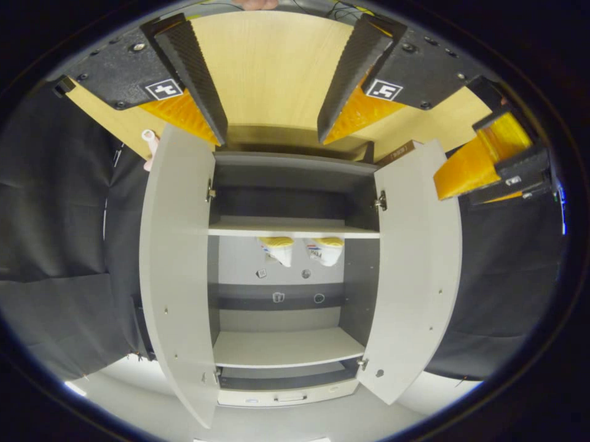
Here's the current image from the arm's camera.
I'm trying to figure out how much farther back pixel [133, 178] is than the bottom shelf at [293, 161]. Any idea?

About 13.5 inches.

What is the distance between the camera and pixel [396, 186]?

About 17.4 inches.

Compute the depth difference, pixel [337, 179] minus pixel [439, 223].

About 10.9 inches.

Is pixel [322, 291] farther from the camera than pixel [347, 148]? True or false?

True.

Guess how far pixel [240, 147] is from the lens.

About 23.1 inches.

